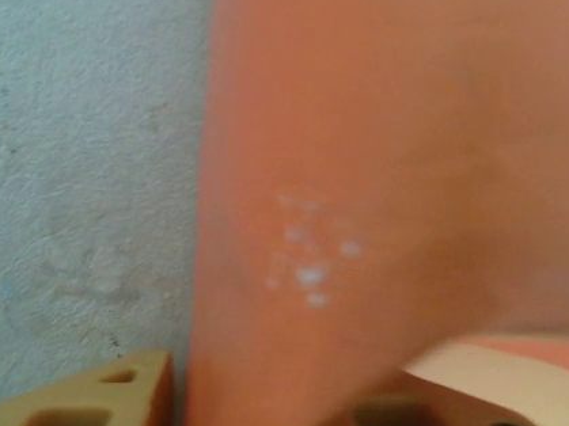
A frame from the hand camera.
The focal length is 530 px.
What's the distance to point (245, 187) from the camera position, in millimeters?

100 mm.

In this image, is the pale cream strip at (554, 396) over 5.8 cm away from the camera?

Yes.

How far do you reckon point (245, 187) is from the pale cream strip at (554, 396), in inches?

3.2 in.

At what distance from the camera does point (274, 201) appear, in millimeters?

101 mm.

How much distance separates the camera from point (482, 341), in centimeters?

11.4 cm.

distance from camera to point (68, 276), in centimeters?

9.1 cm.

